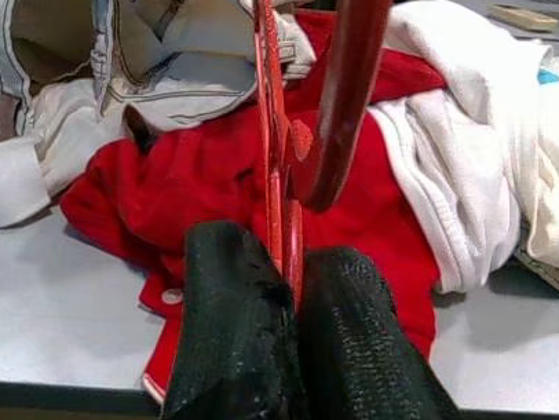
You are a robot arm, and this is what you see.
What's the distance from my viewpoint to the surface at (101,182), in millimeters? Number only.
303
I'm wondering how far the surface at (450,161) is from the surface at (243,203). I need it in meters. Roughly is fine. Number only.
0.12
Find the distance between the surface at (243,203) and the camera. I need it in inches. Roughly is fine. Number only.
11
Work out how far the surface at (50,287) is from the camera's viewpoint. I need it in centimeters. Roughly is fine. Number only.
28
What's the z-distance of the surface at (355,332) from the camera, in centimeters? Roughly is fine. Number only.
7
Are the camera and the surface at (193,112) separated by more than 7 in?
Yep
